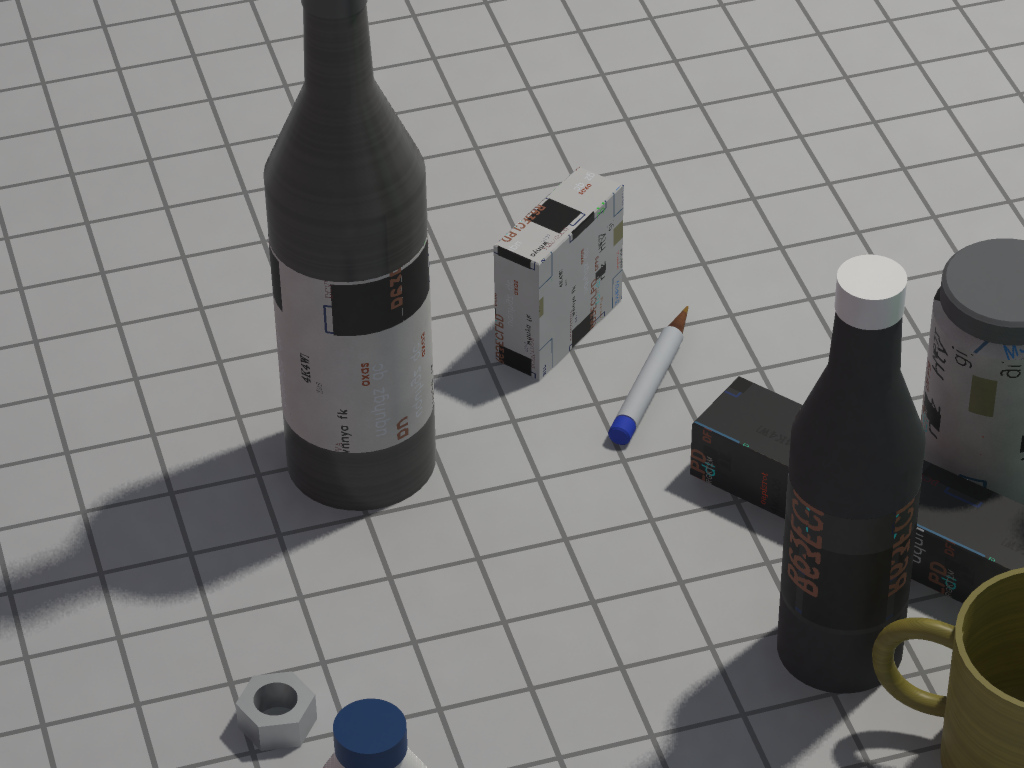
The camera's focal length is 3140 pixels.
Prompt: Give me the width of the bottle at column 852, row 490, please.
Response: 0.06 meters

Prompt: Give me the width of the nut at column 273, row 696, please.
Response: 0.04 meters

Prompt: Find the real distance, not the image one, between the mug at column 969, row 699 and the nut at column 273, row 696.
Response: 0.32 meters

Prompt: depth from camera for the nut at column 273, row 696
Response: 1.47 meters

